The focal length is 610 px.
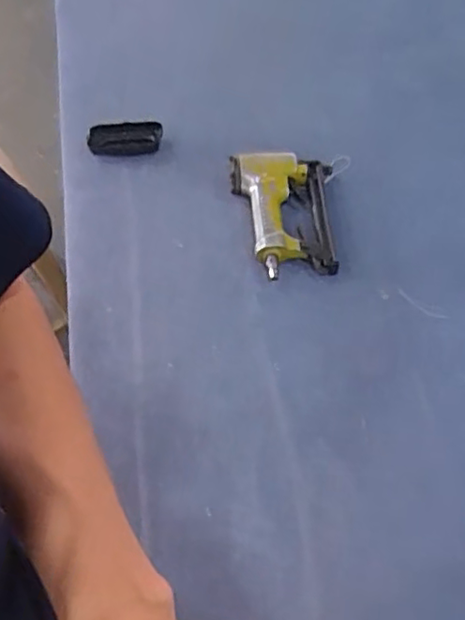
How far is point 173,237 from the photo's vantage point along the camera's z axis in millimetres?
821

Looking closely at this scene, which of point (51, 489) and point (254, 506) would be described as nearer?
point (51, 489)

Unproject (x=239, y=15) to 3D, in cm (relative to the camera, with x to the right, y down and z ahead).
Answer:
(1.4, -56.2, 121.5)

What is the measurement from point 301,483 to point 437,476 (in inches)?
5.47

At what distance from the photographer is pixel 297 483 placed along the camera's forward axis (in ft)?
2.02

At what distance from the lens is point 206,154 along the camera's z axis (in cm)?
91.2

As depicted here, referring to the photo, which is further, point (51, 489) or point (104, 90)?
point (104, 90)

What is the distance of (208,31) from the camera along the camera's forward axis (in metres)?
1.27

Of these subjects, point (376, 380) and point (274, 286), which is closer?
point (376, 380)

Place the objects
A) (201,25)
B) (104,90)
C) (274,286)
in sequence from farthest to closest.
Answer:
(104,90)
(201,25)
(274,286)

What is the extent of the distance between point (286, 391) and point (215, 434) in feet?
0.30

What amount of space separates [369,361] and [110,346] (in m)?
0.30

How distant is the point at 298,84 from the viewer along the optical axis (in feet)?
3.83

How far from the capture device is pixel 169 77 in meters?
1.34

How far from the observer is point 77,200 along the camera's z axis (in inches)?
32.61

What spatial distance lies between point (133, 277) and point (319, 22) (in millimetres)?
620

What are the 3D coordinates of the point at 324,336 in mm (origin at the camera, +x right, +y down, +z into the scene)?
(108, 32, 712)

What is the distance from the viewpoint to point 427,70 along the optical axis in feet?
3.33

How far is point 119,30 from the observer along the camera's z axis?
1.36 metres

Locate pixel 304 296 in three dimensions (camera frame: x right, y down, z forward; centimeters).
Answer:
(8.9, -1.5, 75.6)

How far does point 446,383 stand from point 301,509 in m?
0.21

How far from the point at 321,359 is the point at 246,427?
0.12m

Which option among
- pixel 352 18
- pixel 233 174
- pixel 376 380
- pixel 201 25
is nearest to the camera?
pixel 376 380
